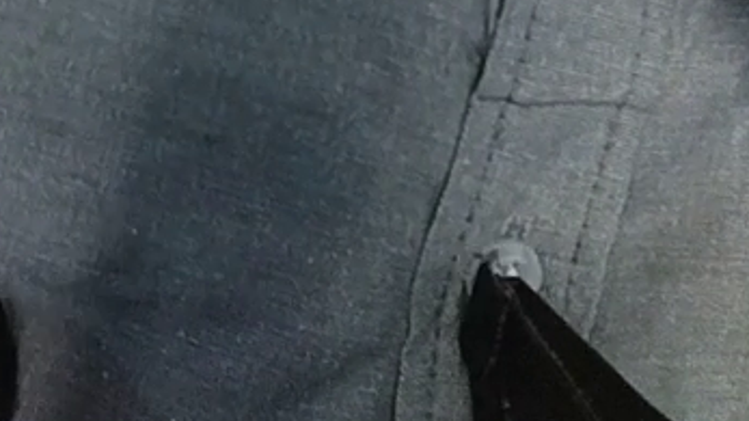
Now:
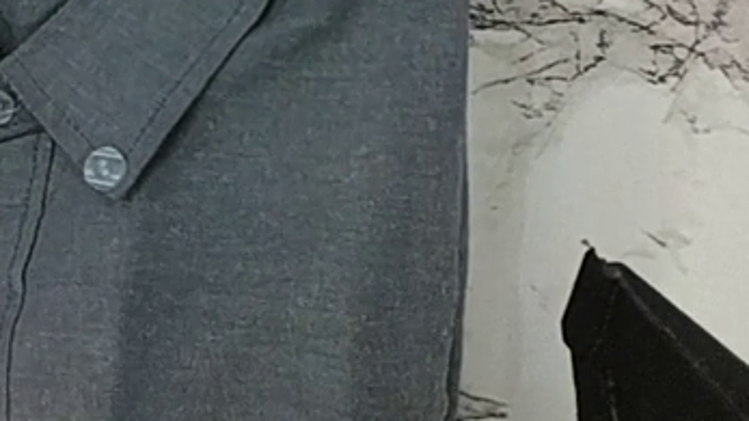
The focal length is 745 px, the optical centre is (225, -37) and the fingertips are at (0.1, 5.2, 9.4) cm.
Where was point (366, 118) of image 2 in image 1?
out of view
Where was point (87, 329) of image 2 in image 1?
[731, 351]
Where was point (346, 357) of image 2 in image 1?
out of view
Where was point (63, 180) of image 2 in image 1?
[694, 63]
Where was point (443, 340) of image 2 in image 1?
out of view
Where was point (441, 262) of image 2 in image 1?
out of view
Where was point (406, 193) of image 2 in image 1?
out of view
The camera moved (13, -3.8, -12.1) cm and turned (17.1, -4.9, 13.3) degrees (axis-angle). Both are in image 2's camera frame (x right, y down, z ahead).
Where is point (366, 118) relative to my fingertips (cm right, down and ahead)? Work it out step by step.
Match in image 1: out of view, so can't triangulate
Depth ≈ 18.2 cm
Right of the camera = (x − centre x) × depth / focal length = (366 − 225) × 18.2 / 745 = 3.4 cm
Down from the camera = (y − centre y) × depth / focal length = (118 − (-37)) × 18.2 / 745 = 3.8 cm
From the fingertips = (right, down, depth) − fingertips = (3.4, 3.8, 18.2) − (0.1, 5.2, 9.4) = (3.3, -1.4, 8.8) cm
If I closed now, would that point be between the fingertips? no
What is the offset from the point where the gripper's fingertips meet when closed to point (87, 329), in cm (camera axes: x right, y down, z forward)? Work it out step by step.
Match in image 1: (731, 351)
Lens distortion: too large to triangulate
Depth ≈ 17.6 cm
Right of the camera ≈ -3.6 cm
Down from the camera ≈ 9.5 cm
From the fingertips = (right, down, depth) − fingertips = (-3.6, 9.5, 17.6) − (0.1, 5.2, 9.4) = (-3.7, 4.3, 8.2) cm
If I closed now, would that point be between the fingertips? no
